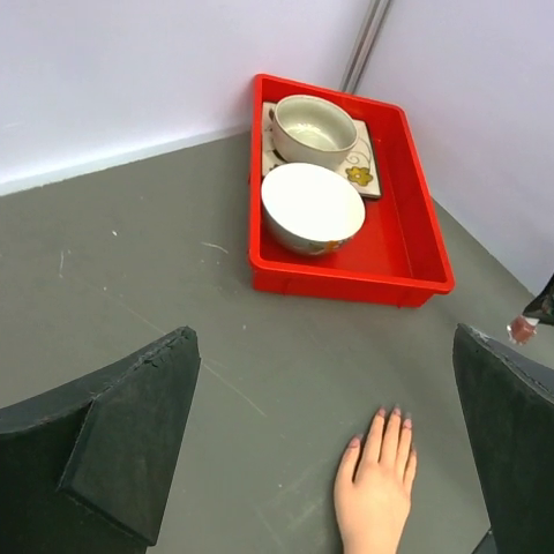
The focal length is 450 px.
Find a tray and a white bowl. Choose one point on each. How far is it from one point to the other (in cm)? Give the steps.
Tray: at (392, 264), depth ~ 73.0 cm
White bowl: at (313, 208), depth ~ 66.0 cm
Offset across the image ~ 15.1 cm
Depth offset = 73.0 - 66.0 = 7.0 cm
Total distance = sqrt(offset across the image**2 + depth offset**2) = sqrt(15.1**2 + 7.0**2) = 16.6 cm
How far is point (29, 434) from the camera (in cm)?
6.7
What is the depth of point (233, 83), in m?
0.776
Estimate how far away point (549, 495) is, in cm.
8.3
